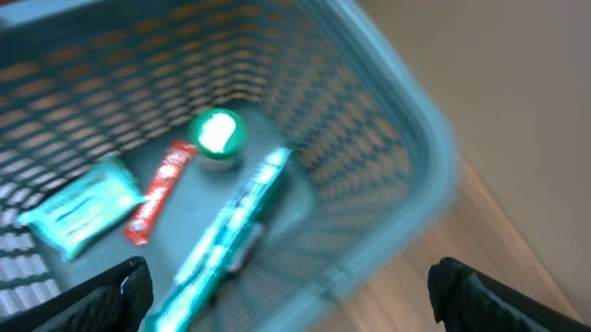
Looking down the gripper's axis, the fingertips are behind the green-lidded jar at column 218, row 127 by 29 cm.
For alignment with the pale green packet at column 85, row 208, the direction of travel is left.
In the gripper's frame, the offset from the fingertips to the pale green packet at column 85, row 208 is 26 cm left, 14 cm down and 24 cm forward.
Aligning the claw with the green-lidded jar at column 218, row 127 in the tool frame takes 10 cm left and 5 cm down.
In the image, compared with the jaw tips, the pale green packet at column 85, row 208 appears higher.
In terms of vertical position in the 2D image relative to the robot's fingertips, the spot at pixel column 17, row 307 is further down.
